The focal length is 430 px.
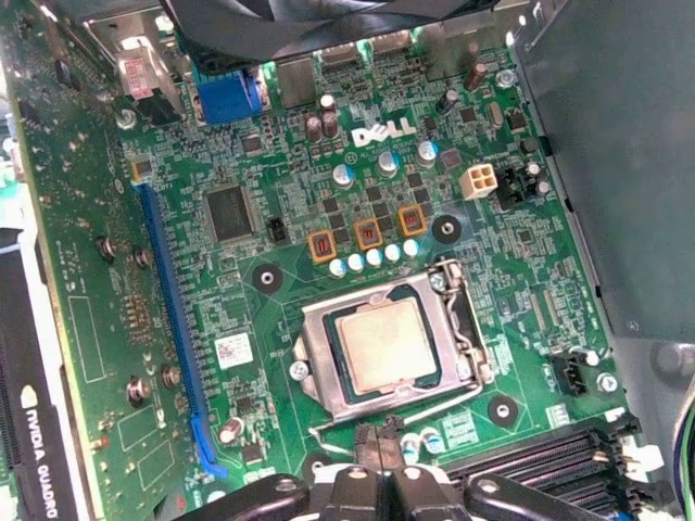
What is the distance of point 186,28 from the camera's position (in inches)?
4.15

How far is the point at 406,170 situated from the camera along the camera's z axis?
17.8cm

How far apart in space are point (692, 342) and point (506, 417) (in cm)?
6.8

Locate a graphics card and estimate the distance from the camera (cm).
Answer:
(27, 413), 9.5 cm

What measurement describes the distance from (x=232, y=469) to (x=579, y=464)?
0.431 feet

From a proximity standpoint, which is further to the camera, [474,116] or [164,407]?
[474,116]

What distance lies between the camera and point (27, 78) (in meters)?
0.109

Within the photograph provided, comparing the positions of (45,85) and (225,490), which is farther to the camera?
(225,490)

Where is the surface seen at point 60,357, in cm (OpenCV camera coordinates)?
(-6.5, 2.1, 9.6)

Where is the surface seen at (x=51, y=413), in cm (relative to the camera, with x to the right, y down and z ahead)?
(-6.6, 3.3, 9.5)

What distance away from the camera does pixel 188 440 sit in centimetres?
14.5

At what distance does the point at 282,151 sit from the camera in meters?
0.177

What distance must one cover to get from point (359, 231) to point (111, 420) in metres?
0.103

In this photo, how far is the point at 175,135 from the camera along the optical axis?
17.5 centimetres

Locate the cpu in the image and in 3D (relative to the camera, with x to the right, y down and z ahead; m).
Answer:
[382,345], at (0.014, 0.030, 0.163)

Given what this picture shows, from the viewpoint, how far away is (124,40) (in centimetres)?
15.0

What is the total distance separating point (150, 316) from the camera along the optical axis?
141 millimetres

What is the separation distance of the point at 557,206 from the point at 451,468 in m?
0.114
